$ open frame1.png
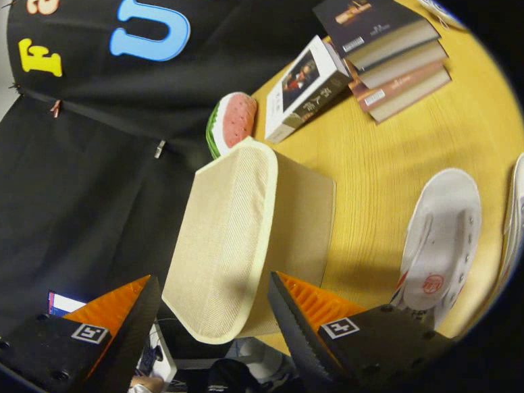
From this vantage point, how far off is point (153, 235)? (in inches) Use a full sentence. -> Along the camera's viewing axis, point (153, 235) is 40.4 inches out.
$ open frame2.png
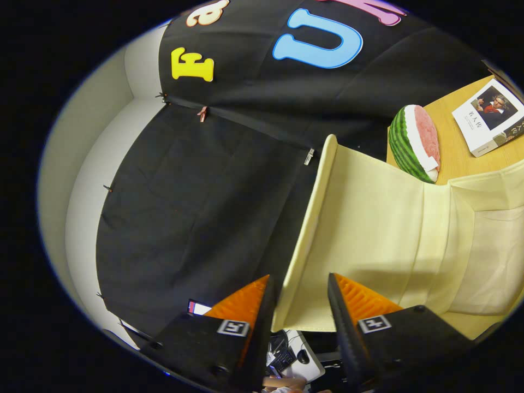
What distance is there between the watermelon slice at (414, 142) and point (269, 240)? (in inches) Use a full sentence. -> The watermelon slice at (414, 142) and point (269, 240) are 31.0 inches apart.
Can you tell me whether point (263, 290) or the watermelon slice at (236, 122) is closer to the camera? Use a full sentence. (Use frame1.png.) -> From the camera's viewpoint, the closer of point (263, 290) and the watermelon slice at (236, 122) is point (263, 290).
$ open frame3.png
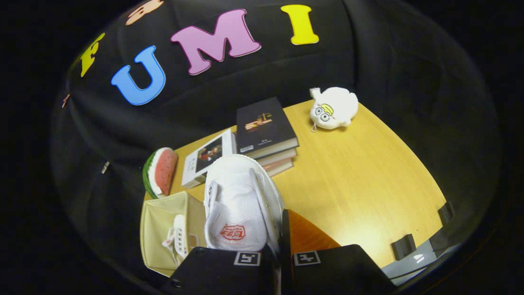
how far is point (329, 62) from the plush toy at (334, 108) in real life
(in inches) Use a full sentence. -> The straight-line distance between the plush toy at (334, 108) and point (329, 62) is 18.4 inches.
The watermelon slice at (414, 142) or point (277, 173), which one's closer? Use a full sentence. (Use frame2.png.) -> Comparing how far point (277, 173) and the watermelon slice at (414, 142) are from the camera, the nearer is the watermelon slice at (414, 142).
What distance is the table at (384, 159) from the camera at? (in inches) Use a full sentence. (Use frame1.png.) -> The table at (384, 159) appears at a camera distance of 11.3 inches.
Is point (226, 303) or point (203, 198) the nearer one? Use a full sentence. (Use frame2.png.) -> Of the two, point (226, 303) and point (203, 198), the one nearest the camera is point (226, 303).
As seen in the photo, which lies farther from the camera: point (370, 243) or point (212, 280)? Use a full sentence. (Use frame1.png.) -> Between point (212, 280) and point (370, 243), the one that lies farther from the camera is point (370, 243).
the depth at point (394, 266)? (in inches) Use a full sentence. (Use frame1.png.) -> The estimated depth of point (394, 266) from the camera is 8.8 inches.
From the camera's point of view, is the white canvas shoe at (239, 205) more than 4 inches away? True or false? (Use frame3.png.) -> true
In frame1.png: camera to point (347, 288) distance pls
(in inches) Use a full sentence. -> In camera coordinates, point (347, 288) has a depth of 10.6 inches.
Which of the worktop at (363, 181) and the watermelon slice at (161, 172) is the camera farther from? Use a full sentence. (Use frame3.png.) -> Given the worktop at (363, 181) and the watermelon slice at (161, 172), the farther one from the lens is the watermelon slice.
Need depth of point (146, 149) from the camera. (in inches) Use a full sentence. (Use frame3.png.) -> Point (146, 149) is at a depth of 31.4 inches.
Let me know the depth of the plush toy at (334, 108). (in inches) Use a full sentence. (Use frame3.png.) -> The camera sees the plush toy at (334, 108) at a depth of 18.4 inches.
